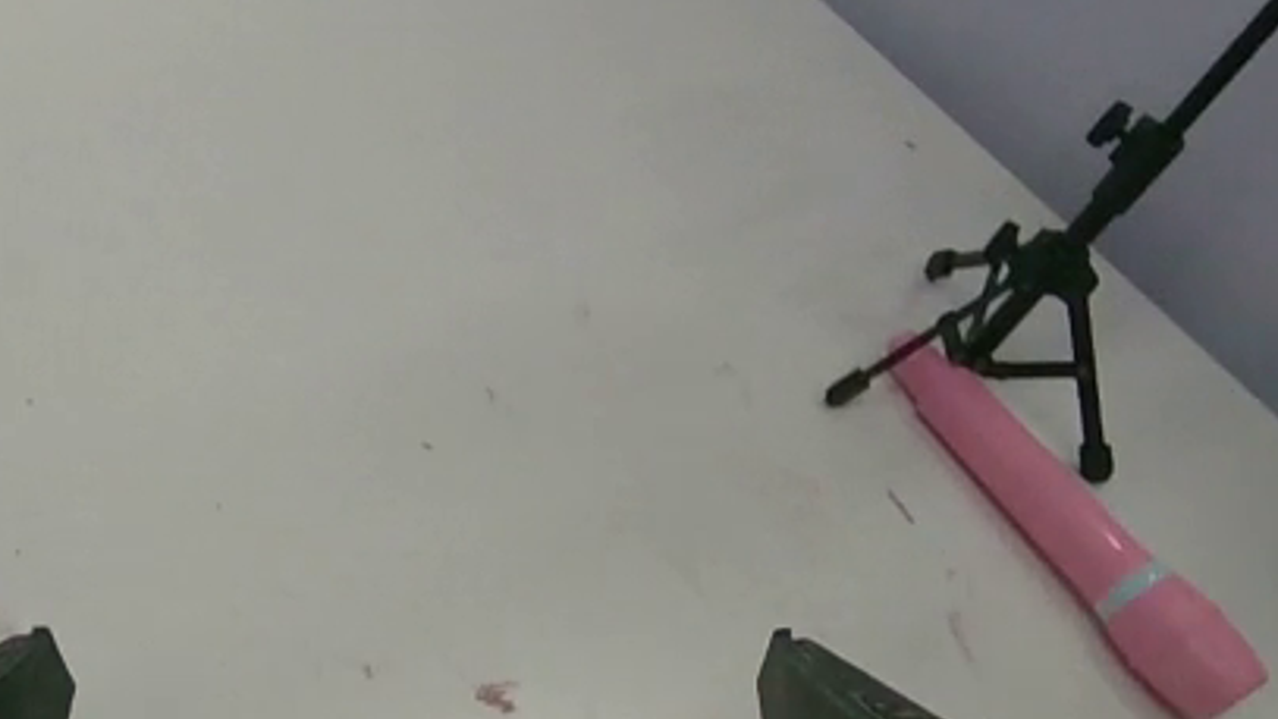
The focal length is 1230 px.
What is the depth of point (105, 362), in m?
0.509
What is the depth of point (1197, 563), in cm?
63.7
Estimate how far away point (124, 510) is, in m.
0.470
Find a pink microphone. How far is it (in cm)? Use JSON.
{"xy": [1179, 642], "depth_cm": 54.7}
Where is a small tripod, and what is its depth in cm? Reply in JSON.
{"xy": [1044, 265], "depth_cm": 59.5}
